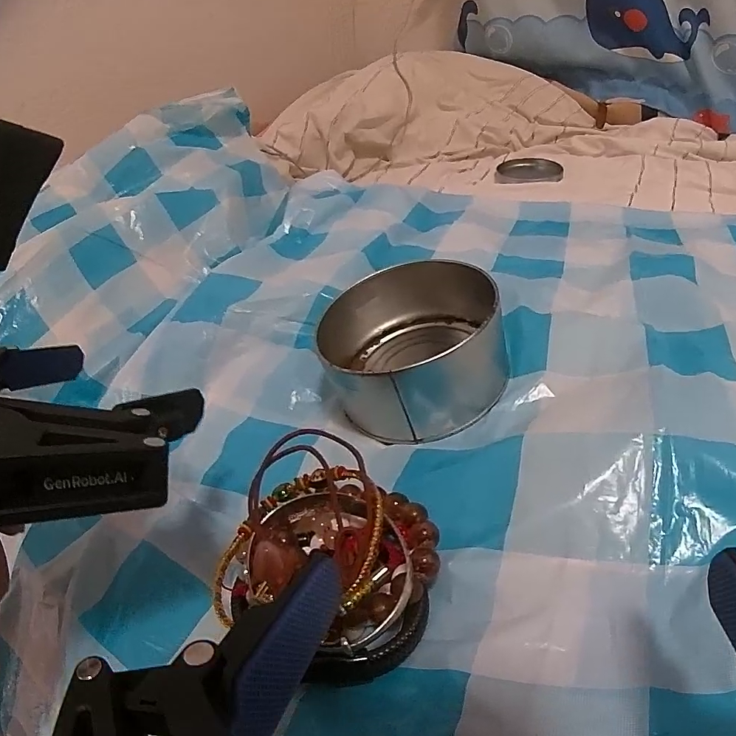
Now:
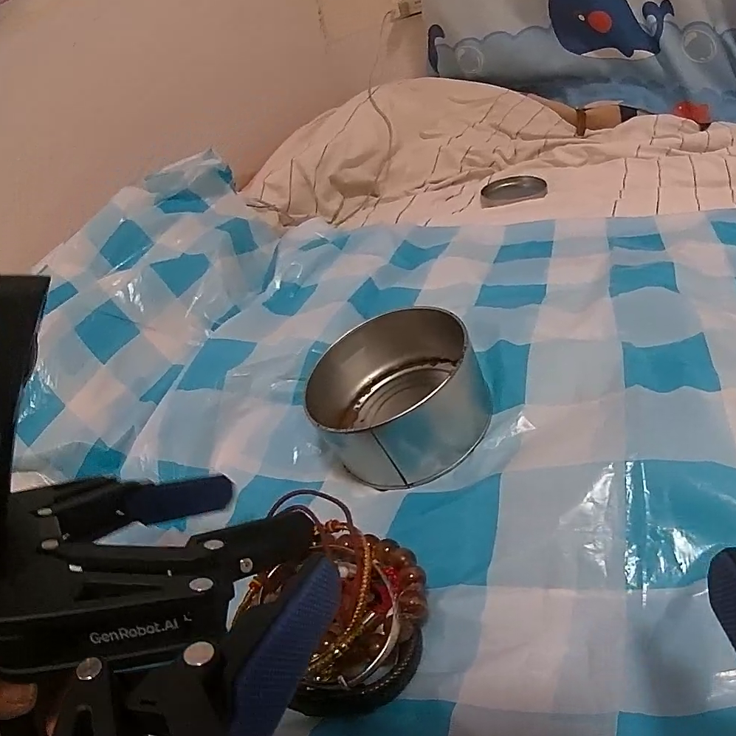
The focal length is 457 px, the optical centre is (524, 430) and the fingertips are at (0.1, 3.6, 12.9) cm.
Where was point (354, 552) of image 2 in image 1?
[364, 502]
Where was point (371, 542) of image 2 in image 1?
[380, 493]
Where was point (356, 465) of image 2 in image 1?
[360, 415]
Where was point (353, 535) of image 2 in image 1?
[362, 484]
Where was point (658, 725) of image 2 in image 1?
[684, 702]
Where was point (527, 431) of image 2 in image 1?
[546, 398]
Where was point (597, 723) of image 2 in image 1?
[620, 699]
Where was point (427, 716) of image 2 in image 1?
[436, 687]
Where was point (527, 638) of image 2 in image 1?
[544, 607]
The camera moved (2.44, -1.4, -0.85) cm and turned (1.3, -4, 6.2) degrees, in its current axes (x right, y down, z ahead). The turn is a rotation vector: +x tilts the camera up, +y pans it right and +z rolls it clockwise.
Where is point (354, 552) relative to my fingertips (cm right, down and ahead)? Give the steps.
Same point in image 1: (364, 502)
Lens distortion: too large to triangulate
Estimated depth: about 17.6 cm
Right of the camera: about -7.1 cm
Down from the camera: about 5.1 cm
From the fingertips = (right, down, depth) - fingertips = (-7.1, 5.1, 17.6) - (0.1, 3.6, 12.9) = (-7.2, 1.5, 4.7) cm
Would closing now pinch that exact spot? no
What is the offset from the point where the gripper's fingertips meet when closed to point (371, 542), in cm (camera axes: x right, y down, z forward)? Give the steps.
Same point in image 1: (380, 493)
Lens distortion: too large to triangulate
Estimated depth: about 19.6 cm
Right of the camera: about -7.0 cm
Down from the camera: about 5.1 cm
From the fingertips = (right, down, depth) - fingertips = (-7.0, 5.1, 19.6) - (0.1, 3.6, 12.9) = (-7.1, 1.5, 6.7) cm
Would closing now pinch that exact spot? no
